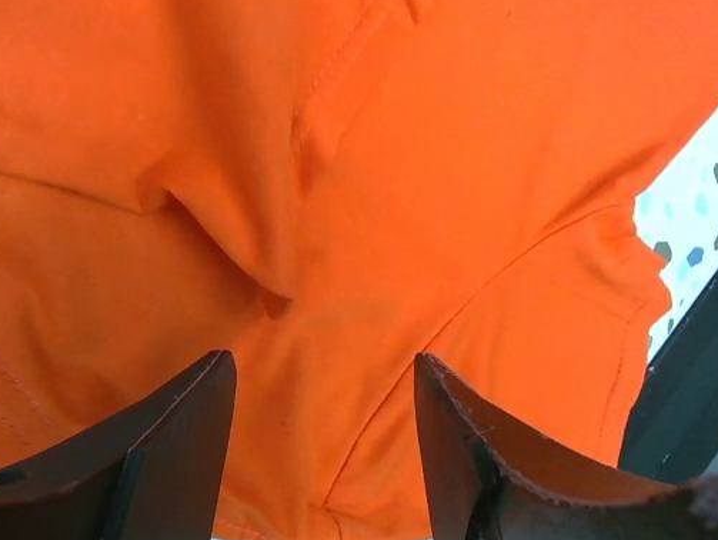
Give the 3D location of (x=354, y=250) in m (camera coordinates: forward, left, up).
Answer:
(0.214, 0.002, 0.007)

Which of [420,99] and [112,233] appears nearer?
[112,233]

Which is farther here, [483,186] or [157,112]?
[483,186]

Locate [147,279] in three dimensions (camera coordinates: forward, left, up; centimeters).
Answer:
(17.8, 6.8, -0.3)

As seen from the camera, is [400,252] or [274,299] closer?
[274,299]

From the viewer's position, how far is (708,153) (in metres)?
0.31

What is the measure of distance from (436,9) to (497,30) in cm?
3.1

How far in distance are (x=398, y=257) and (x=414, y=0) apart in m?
0.10

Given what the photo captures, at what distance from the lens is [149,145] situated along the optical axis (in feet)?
0.55

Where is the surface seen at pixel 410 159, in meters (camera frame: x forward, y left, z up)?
(0.218, -0.020, 0.043)

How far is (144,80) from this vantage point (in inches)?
6.43

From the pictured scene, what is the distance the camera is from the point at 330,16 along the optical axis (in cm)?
18.9

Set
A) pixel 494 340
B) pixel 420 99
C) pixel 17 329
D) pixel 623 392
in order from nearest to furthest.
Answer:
pixel 17 329, pixel 420 99, pixel 494 340, pixel 623 392

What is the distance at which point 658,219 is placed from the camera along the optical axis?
11.86 inches

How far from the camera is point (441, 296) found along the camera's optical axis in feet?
0.78

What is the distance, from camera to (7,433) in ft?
0.53

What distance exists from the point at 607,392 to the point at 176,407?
27.4cm

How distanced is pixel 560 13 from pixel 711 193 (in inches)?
6.19

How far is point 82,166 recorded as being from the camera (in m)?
0.16

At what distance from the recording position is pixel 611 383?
311 mm

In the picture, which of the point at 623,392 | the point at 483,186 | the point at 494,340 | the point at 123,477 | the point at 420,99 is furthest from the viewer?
the point at 623,392

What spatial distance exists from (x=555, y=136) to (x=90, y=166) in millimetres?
193

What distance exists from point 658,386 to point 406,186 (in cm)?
22.3
